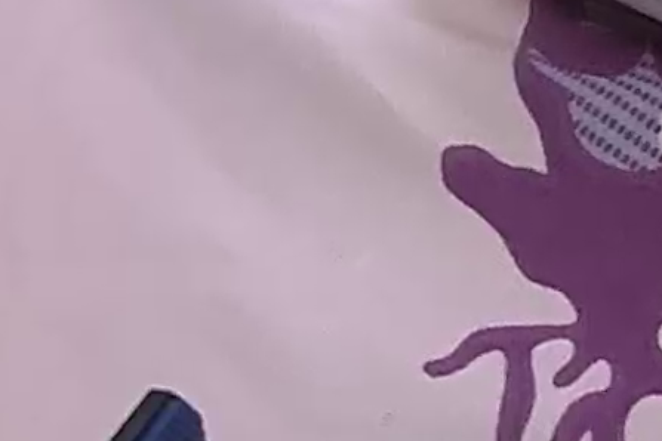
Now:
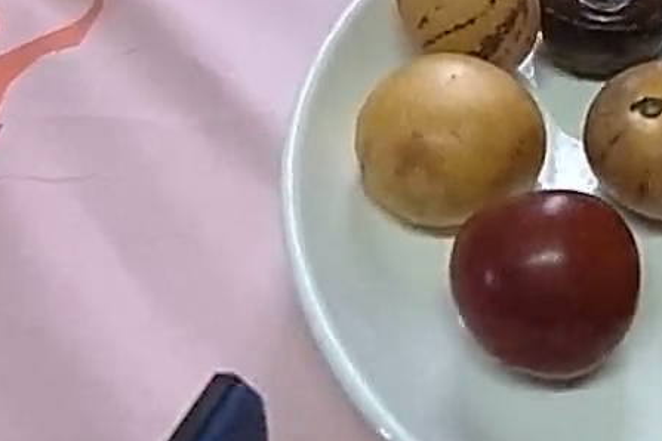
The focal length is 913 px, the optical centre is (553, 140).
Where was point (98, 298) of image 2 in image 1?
out of view
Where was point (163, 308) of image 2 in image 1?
out of view
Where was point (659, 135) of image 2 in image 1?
out of view
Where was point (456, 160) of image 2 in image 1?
out of view
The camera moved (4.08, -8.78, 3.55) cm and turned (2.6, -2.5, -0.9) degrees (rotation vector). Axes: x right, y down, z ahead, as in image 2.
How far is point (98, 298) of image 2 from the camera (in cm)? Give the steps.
In image 1: out of view, so can't triangulate
Estimated depth ≈ 21.5 cm
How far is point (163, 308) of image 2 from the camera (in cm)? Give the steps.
In image 1: out of view, so can't triangulate
Estimated depth ≈ 21.4 cm
